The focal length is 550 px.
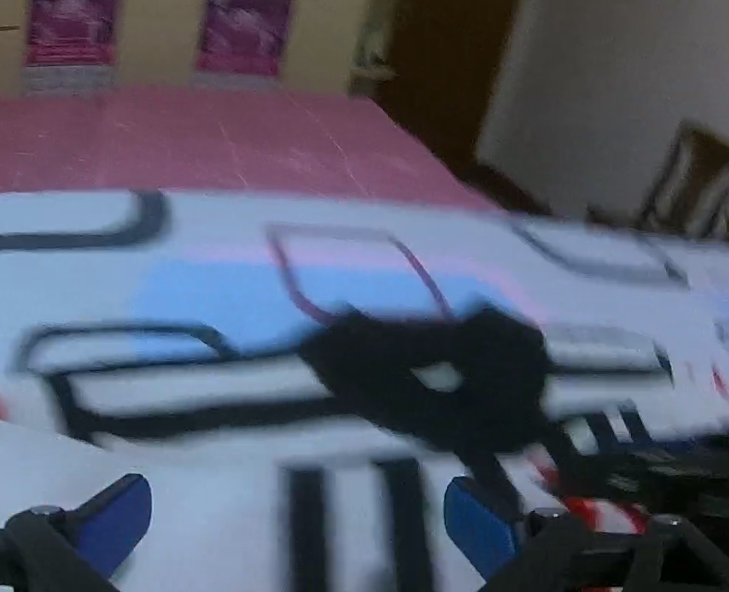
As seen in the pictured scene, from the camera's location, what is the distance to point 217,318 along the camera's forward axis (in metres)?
0.27

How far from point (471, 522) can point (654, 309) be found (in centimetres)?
41.7

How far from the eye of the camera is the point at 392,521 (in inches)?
7.54

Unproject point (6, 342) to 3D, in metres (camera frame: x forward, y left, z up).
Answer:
(0.214, 0.166, -0.018)

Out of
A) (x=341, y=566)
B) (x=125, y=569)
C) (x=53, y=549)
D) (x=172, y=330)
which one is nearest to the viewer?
(x=53, y=549)

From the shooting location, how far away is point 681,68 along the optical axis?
2.08 meters

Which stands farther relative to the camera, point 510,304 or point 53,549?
point 510,304

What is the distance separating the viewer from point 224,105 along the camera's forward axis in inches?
60.07

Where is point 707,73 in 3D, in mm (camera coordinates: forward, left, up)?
(1959, -1568, 1046)

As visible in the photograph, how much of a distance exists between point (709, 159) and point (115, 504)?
99.89 inches

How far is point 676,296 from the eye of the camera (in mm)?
512

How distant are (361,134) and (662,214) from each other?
1528 mm

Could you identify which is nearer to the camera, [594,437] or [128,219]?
[594,437]

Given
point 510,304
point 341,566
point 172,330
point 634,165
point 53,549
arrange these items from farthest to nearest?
point 634,165 → point 510,304 → point 172,330 → point 341,566 → point 53,549

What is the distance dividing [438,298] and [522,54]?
316.0cm

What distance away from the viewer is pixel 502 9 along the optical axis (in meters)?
2.83

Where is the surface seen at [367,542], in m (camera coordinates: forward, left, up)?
(0.180, -0.002, -0.088)

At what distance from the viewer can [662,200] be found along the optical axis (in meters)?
2.21

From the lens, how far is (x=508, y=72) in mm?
3077

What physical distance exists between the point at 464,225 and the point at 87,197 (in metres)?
0.32

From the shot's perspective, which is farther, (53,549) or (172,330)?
(172,330)

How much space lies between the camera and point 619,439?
0.27 meters
